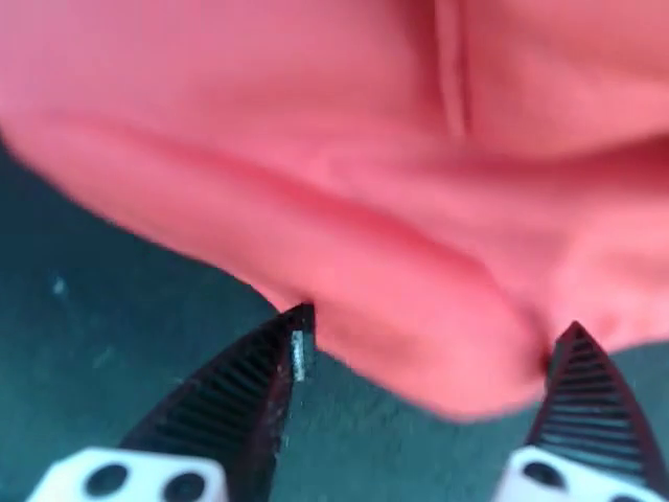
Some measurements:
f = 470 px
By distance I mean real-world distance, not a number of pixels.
[request] How far is pixel x=197, y=269 to pixel x=510, y=155?
[reply] 0.090 m
[request] Which is farther away in this picture, pixel x=174, y=264 or pixel x=510, y=155?
[reply] pixel x=174, y=264
[request] Please compare pixel x=349, y=458 and pixel x=592, y=377 and say which is nearer to the camera.
[reply] pixel x=592, y=377
[request] Which is closest to the camera between pixel x=268, y=364 and pixel x=197, y=269?
[reply] pixel x=268, y=364
[request] depth of pixel x=308, y=310
[reply] 0.126 m
